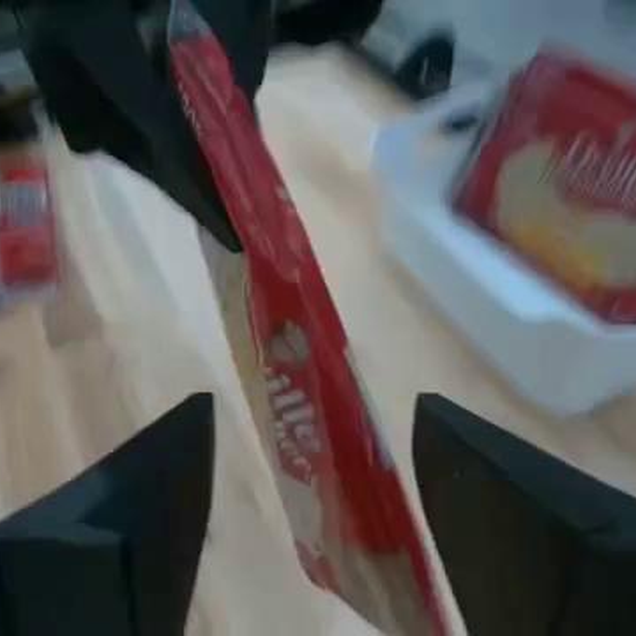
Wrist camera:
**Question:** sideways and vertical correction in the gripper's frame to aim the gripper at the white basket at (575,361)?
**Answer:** Go 0.135 m right and 0.056 m down.

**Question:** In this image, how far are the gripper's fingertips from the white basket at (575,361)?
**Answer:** Distance is 0.207 m.

